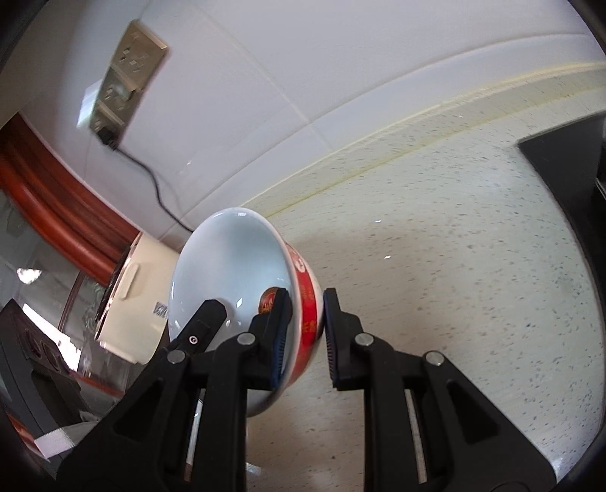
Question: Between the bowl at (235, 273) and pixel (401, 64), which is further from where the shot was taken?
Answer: Pixel (401, 64)

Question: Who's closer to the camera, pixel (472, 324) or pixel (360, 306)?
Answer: Pixel (472, 324)

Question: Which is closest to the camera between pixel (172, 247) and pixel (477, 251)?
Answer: Pixel (477, 251)

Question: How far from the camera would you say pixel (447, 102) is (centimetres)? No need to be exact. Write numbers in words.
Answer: Nineteen centimetres

